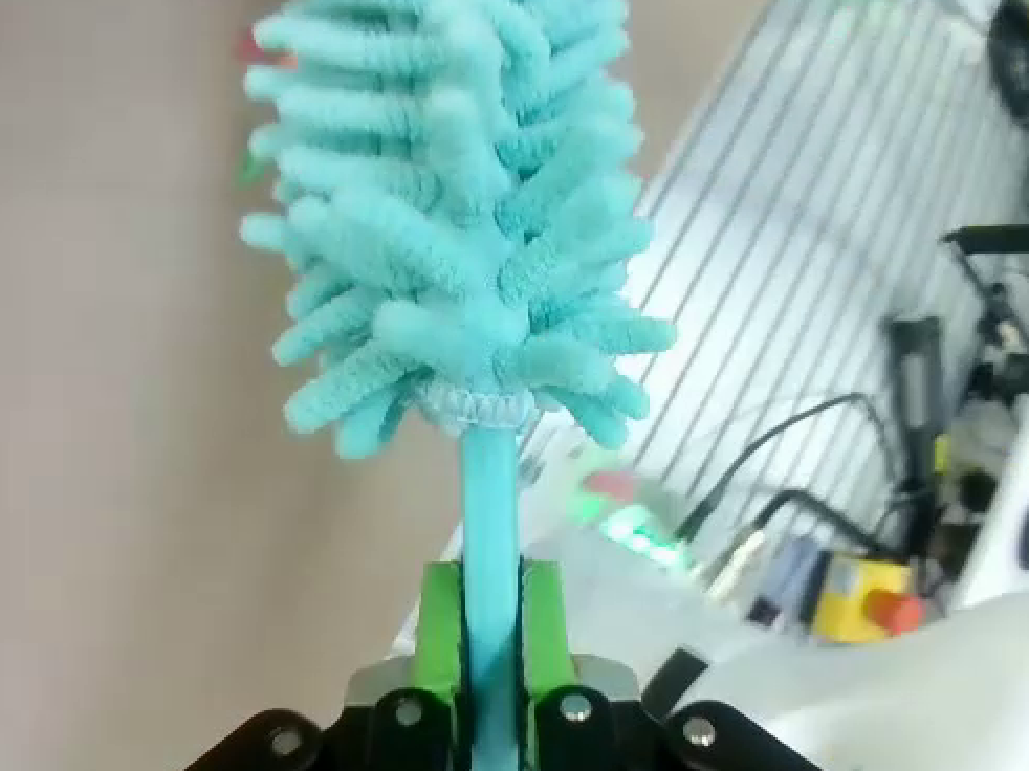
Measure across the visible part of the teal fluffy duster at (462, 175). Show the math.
True size ≈ 6.0 cm
Edges: (279, 183), (623, 168)
Size in the image = √((623 − 279)² + (183 − 168)²) = 344 px
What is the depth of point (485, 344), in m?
0.120
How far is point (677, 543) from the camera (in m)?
0.518
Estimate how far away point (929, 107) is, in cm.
65.3
